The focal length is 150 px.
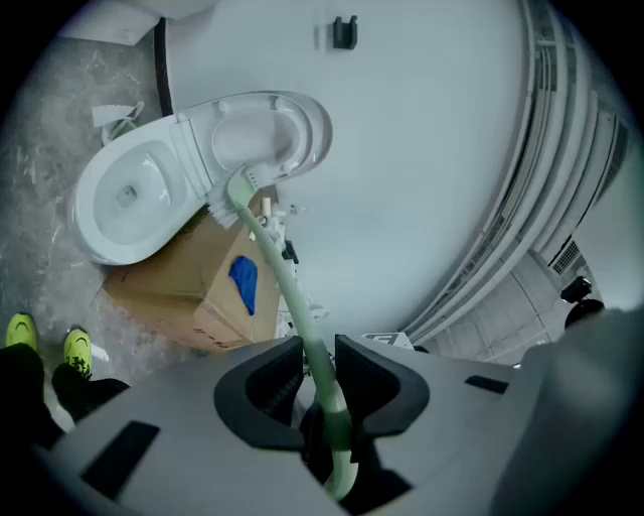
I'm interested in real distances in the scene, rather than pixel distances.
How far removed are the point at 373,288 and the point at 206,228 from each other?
1551 mm

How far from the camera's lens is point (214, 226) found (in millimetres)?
503

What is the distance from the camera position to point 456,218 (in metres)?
1.019

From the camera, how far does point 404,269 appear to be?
1.423 metres

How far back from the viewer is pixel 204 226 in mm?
501

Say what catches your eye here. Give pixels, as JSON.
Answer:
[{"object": "toilet brush", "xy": [271, 252]}]

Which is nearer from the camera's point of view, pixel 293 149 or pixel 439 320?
pixel 293 149

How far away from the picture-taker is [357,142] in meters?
0.684

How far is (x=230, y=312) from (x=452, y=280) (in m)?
2.223

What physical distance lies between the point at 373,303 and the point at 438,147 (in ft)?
5.537

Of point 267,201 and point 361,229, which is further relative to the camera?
point 361,229

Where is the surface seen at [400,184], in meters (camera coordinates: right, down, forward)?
(0.503, -0.492, 0.857)

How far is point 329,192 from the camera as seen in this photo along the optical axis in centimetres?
88.4

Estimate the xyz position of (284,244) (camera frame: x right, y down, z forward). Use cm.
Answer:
(-23.9, -10.4, 91.9)

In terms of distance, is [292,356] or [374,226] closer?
[292,356]

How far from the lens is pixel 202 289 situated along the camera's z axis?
12.59 inches

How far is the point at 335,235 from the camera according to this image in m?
1.102

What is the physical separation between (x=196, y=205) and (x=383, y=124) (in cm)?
99.0
